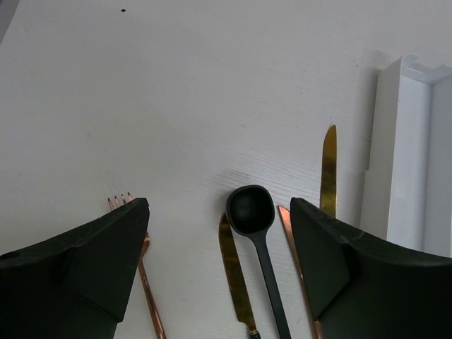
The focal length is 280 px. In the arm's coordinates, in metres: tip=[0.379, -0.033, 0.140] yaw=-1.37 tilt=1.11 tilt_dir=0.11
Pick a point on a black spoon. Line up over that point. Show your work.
Black spoon: pixel (251, 209)
Where the gripper would land: (197, 216)
Gap right in the picture ~ 0.050 m
Gap up in the picture ~ 0.006 m
Picture right, in the arm's axes = (cos(yaw), sin(yaw)) = (cos(-1.37), sin(-1.37)) = (0.199, -0.980)
Picture up, in the arm's axes = (-sin(yaw), cos(yaw)) = (0.980, 0.199)
Move = gap right * picture right + gap up * picture up = 0.050 * (0.199, -0.980) + 0.006 * (0.980, 0.199) = (0.016, -0.048) m
Goal = tip + move = (0.379, -0.033) + (0.016, -0.048) = (0.395, -0.081) m
Distance to move = sqrt(0.016**2 + (-0.048)**2) = 0.051 m
Already lined up (within 0.02 m)? 0.051 >= 0.02, so no
